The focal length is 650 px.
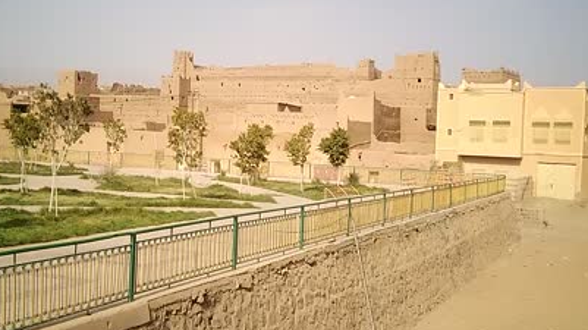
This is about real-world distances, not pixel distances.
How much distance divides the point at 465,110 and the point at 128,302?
34905 mm

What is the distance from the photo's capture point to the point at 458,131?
39890 mm

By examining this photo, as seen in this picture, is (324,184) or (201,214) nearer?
(201,214)

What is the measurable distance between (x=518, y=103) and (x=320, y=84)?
26238 mm

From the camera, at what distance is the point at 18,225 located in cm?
1585

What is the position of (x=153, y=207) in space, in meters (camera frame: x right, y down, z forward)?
(-4.73, 1.43, 21.66)

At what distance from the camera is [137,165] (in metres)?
49.4

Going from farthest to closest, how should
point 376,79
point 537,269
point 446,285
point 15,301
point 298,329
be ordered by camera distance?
1. point 376,79
2. point 537,269
3. point 446,285
4. point 298,329
5. point 15,301

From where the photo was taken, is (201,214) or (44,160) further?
(44,160)

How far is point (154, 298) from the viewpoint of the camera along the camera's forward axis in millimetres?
7720

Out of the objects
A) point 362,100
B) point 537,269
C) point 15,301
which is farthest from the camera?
point 362,100

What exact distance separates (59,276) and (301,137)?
29.6 m

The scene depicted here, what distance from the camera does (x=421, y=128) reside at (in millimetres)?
49847

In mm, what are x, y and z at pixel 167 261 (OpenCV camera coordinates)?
(-1688, 1294, 8649)

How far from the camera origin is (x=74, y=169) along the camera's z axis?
137ft

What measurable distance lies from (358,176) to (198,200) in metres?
16.4

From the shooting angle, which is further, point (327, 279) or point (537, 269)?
point (537, 269)

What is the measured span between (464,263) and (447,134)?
1996cm

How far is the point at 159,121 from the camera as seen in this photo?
5753cm

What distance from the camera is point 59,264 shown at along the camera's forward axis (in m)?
6.90

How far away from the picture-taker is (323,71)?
62.5m

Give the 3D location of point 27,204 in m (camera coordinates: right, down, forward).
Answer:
(-8.61, 1.28, 20.63)

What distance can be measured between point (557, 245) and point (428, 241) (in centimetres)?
1324
